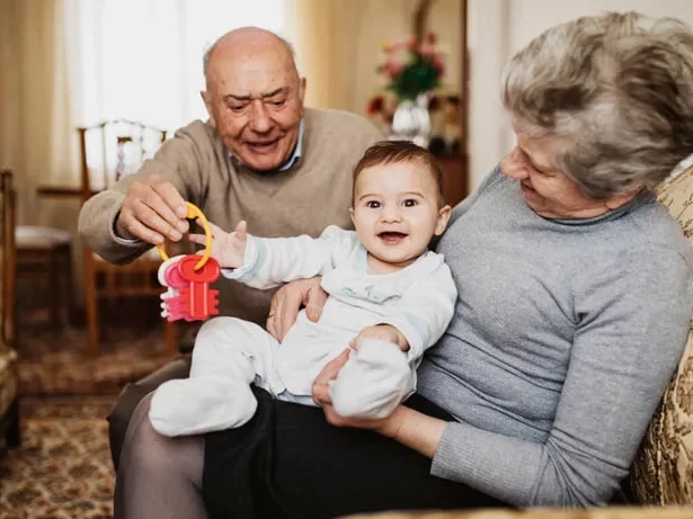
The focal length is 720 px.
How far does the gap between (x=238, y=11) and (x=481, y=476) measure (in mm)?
4621

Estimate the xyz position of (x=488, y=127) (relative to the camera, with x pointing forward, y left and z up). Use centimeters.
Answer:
(350, -70, 65)

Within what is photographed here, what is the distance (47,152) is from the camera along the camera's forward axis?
5022mm

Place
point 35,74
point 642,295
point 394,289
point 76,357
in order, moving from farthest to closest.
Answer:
point 35,74
point 76,357
point 394,289
point 642,295

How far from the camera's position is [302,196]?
6.10 ft

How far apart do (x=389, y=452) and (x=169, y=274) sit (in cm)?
48

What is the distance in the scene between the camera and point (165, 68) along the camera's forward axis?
5.03 metres

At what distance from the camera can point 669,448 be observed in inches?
39.7

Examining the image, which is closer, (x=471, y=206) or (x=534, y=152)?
(x=534, y=152)

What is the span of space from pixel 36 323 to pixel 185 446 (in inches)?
156

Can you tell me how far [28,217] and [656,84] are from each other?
4.81 metres

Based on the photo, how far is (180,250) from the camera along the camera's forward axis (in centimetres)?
449

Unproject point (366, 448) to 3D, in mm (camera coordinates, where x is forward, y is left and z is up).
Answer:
(1171, -33, -309)

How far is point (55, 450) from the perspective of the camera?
2772 mm

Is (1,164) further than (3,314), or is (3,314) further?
(1,164)

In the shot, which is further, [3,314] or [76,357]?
[76,357]

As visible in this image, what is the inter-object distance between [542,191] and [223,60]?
879 mm

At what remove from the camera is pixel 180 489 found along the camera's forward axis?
3.84 ft

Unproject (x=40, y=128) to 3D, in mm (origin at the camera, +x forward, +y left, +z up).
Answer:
(5020, 2108, 900)

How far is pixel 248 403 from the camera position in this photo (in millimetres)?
1176

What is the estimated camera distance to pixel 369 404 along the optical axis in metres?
1.04

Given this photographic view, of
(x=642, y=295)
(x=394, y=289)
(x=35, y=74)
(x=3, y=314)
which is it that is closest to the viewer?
(x=642, y=295)

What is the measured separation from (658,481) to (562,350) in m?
0.23
